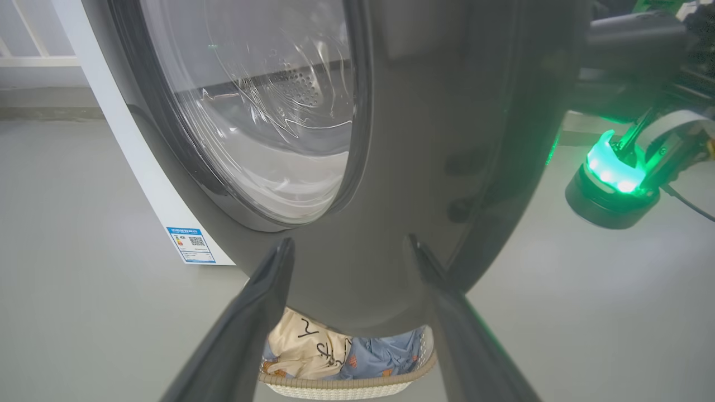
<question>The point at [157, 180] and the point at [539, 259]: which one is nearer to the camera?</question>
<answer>I'd say the point at [157, 180].</answer>
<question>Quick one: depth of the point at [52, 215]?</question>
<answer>About 67.7 cm from the camera.</answer>
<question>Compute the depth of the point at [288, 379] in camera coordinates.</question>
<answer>Approximately 32.4 cm.</answer>
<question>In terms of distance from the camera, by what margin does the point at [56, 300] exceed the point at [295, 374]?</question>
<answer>10.9 cm farther.</answer>
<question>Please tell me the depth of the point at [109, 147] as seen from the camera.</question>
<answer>96.3 cm from the camera.</answer>
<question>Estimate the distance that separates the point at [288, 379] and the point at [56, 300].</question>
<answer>That's roughly 53.6 cm.</answer>
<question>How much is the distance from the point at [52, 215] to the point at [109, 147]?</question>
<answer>Close to 38.0 cm.</answer>
